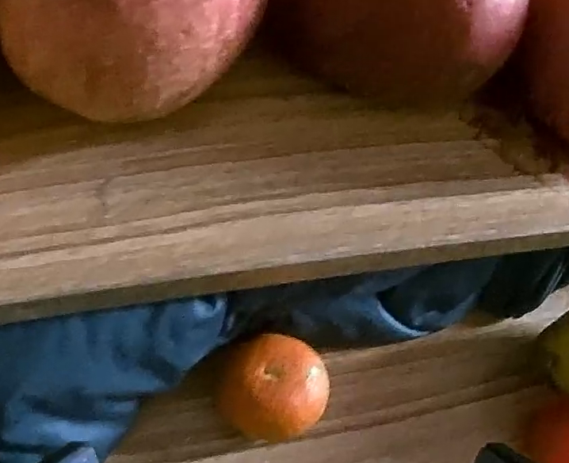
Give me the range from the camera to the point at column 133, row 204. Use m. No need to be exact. 0.13 meters
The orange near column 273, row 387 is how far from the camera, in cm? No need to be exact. 16 centimeters
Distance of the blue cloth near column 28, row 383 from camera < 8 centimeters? nope
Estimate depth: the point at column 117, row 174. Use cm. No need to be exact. 14 centimeters
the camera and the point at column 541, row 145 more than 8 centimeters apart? yep
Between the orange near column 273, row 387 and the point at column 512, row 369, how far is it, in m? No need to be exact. 0.10 meters
